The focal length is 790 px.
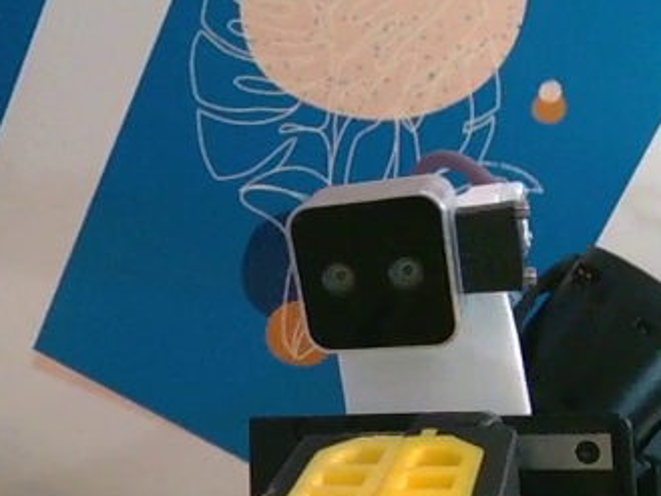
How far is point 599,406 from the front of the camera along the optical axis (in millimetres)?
265

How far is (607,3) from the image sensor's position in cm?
66.5

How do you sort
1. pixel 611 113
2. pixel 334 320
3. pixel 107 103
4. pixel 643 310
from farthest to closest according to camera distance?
pixel 107 103, pixel 611 113, pixel 643 310, pixel 334 320

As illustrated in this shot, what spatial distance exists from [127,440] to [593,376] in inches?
22.34

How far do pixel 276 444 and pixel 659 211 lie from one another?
21.20 inches

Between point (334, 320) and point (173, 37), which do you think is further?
point (173, 37)

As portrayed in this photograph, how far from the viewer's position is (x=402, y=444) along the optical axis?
19.0 cm

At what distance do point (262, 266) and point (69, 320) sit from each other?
0.197 m

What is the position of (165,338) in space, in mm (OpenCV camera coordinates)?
(-155, 85, 728)

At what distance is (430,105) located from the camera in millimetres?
687

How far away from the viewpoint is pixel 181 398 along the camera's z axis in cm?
72.9

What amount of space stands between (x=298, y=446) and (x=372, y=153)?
512 millimetres

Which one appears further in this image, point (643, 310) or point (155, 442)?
point (155, 442)

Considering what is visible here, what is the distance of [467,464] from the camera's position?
0.173 m

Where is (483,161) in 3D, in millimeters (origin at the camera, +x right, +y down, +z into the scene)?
(127, -71, 684)

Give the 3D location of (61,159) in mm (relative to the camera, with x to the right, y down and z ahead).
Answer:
(-252, -83, 730)

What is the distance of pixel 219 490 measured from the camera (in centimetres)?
73.0

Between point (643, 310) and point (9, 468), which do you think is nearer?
point (643, 310)

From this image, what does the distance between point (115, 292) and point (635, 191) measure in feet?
1.517

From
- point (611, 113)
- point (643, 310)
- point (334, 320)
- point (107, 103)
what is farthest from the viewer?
point (107, 103)

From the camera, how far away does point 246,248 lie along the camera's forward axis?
713 millimetres

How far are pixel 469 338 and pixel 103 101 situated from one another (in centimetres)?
58.7

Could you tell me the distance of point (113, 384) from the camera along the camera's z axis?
2.417 feet
